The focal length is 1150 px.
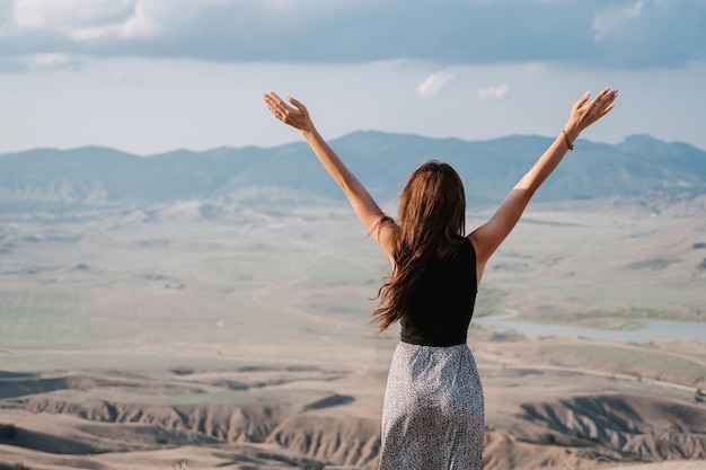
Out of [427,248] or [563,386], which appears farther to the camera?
[563,386]

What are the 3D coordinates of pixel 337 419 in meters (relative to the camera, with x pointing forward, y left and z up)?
(58.19, 0.77, -9.38)

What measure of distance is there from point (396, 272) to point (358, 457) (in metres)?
50.1

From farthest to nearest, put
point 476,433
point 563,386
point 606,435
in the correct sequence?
point 563,386, point 606,435, point 476,433

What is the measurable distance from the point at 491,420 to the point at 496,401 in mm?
7000

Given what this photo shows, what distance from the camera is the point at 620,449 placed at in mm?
54531

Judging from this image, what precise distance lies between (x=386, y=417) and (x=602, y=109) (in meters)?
1.70

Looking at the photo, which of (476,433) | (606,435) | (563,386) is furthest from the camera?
(563,386)

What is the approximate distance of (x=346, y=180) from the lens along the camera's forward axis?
16.6 ft

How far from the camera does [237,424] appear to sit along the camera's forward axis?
2344 inches

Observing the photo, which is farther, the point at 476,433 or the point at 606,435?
the point at 606,435

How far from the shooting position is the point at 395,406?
4684mm

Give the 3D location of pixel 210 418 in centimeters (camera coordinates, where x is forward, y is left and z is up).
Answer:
(6066, 754, -972)

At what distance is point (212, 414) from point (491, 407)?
14854mm

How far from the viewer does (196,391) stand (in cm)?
7025

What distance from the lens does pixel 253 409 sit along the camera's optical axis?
6153cm

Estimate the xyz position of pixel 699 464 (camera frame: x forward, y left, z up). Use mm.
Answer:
(13352, -4035, -2677)

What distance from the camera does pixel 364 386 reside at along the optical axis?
7244cm

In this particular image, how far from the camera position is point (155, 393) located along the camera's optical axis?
229 ft

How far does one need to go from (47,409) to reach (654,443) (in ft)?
104

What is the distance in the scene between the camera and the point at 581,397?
208ft

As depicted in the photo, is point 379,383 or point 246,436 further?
point 379,383

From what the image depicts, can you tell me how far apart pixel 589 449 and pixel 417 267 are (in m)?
44.2
